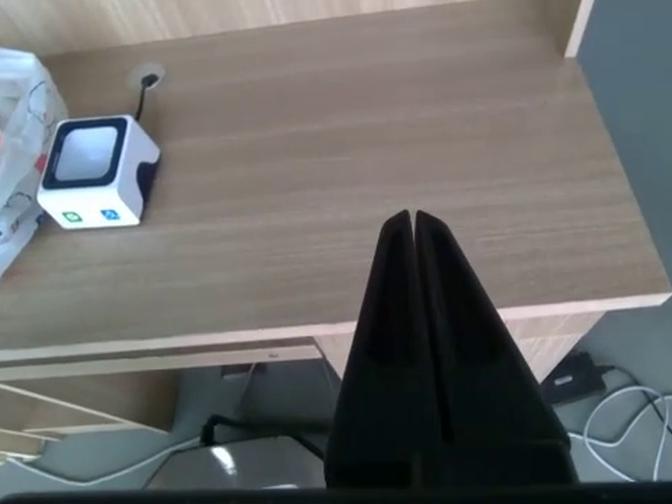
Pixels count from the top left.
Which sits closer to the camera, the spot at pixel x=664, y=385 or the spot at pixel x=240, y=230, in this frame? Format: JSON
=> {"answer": "spot at pixel x=240, y=230"}
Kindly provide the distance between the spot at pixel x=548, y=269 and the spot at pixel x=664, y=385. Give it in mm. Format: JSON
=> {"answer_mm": 851}
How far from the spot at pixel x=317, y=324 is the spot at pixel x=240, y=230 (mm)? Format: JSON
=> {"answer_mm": 138}
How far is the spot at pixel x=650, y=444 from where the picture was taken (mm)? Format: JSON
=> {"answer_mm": 951}
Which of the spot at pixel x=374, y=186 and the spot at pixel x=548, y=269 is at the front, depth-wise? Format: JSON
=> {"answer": "spot at pixel x=548, y=269"}
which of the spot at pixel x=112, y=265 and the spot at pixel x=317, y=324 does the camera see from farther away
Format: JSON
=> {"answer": "spot at pixel x=112, y=265"}
